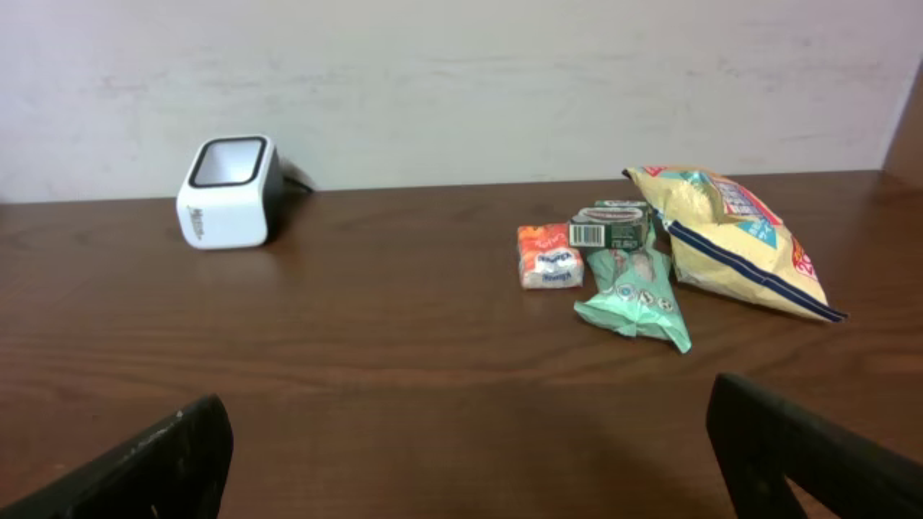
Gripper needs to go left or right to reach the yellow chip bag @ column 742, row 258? With respect to the fingers, the yellow chip bag @ column 742, row 258 is located on the right.
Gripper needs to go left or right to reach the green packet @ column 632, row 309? With respect to the fingers, the green packet @ column 632, row 309 is located on the right.
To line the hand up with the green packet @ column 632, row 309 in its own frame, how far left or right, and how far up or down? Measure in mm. The sideways and vertical offset from the gripper's axis to the green packet @ column 632, row 309 is 125 millimeters right and 103 millimeters down.
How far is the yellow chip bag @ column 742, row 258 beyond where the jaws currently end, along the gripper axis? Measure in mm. To be level with the yellow chip bag @ column 742, row 258, the gripper must still advance 246 millimeters.
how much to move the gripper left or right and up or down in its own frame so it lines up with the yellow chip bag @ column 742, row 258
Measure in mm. Aligning the claw with the yellow chip bag @ column 742, row 258 in the end effector's frame takes 211 millimeters right and 74 millimeters down.
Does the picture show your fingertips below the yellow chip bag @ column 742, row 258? Yes.
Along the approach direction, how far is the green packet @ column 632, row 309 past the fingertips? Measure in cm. The green packet @ column 632, row 309 lies ahead of the gripper tips, along the gripper axis, by 22.1 centimeters.
